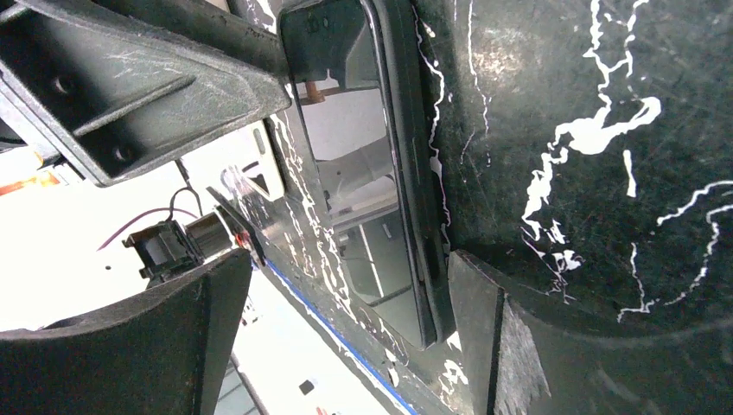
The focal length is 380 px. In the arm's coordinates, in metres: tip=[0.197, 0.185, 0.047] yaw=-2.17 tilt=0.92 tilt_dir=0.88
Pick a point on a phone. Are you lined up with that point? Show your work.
Phone: at (349, 42)
Going straight down, the gripper lands at: (388, 231)
Offset right in the picture ≈ -0.026 m
Offset up in the picture ≈ 0.070 m
Picture right, in the arm's axes = (cos(yaw), sin(yaw)) = (cos(-2.17), sin(-2.17)) = (-0.564, -0.826)
Picture up, in the arm's axes = (-sin(yaw), cos(yaw)) = (0.826, -0.564)
Move = offset right * picture right + offset up * picture up = -0.026 * (-0.564, -0.826) + 0.070 * (0.826, -0.564) = (0.072, -0.018) m
New position = tip + move = (0.197, 0.185) + (0.072, -0.018) = (0.269, 0.167) m
Distance to move = sqrt(0.072^2 + (-0.018)^2) = 0.074 m
Lined up (within 0.02 m)? 0.074 >= 0.02, so no
